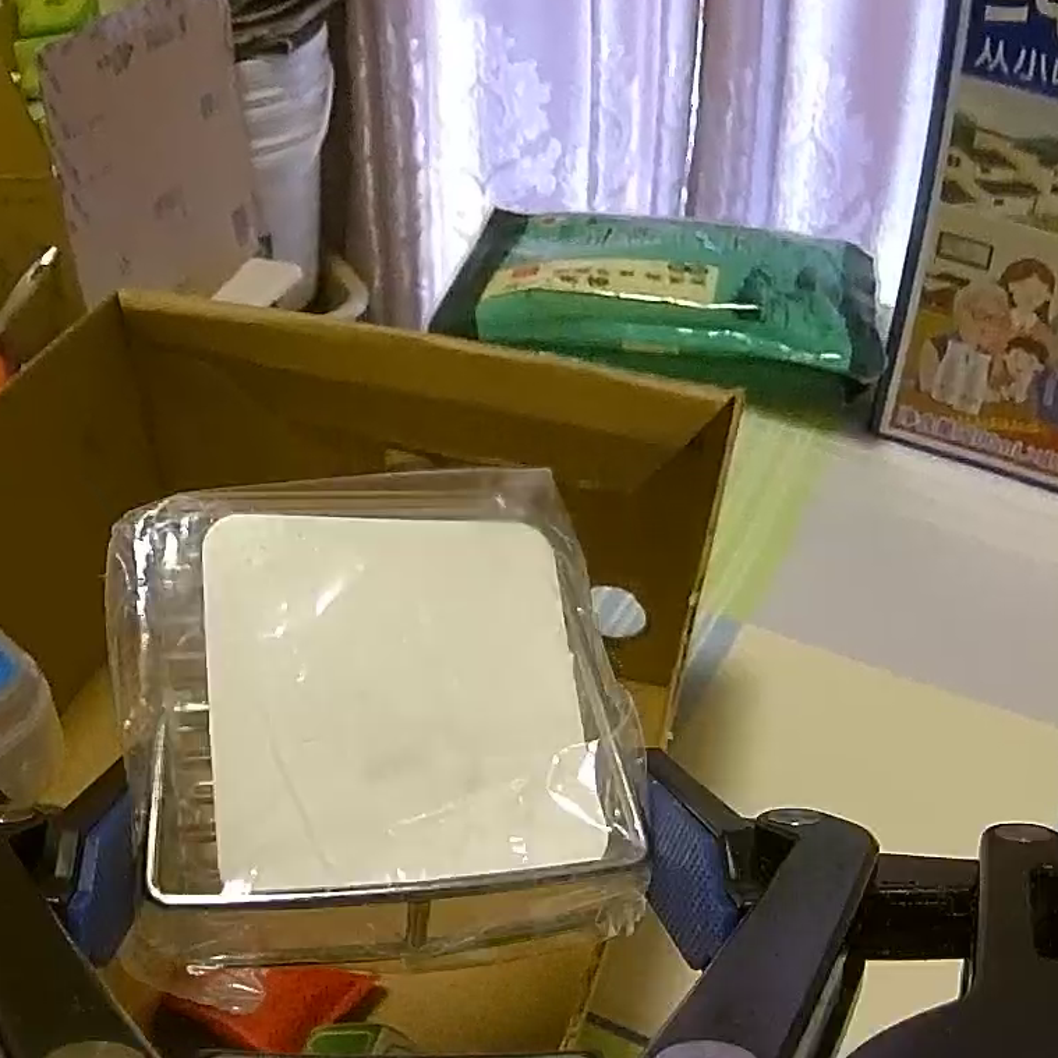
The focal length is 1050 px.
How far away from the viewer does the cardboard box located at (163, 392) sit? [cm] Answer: about 36.2 cm
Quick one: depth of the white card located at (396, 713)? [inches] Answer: about 5.0 in
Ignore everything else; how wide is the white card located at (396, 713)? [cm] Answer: about 4.6 cm
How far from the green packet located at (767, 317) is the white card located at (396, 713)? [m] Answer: about 0.400 m
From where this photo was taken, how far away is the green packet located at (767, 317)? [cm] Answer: about 46.6 cm
